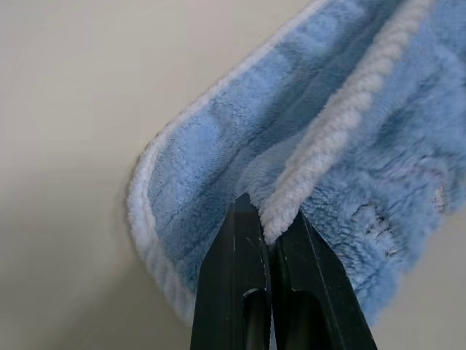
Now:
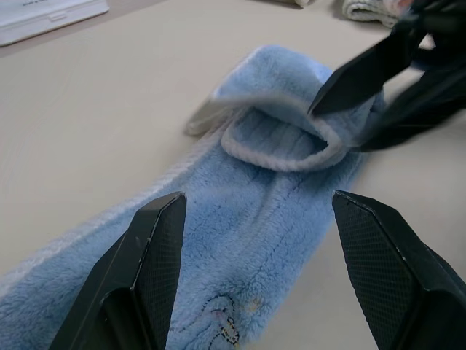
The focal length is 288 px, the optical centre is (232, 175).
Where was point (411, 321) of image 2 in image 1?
on the gripper
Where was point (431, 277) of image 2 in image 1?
on the gripper
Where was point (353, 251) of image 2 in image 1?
on the gripper
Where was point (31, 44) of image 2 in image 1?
out of view
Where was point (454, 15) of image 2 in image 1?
out of view
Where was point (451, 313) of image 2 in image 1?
on the gripper
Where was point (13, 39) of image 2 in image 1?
out of view
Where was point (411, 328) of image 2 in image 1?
on the gripper
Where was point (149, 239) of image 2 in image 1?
on the gripper
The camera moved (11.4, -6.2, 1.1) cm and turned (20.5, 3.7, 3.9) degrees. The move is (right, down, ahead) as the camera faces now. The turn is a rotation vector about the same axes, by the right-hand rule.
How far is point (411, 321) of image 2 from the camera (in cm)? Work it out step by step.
Match in image 1: it moves with the camera, so can't triangulate
Depth by eye ≈ 6.1 cm
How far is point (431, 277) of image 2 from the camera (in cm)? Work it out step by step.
Match in image 1: it moves with the camera, so can't triangulate
Depth by eye ≈ 5.9 cm
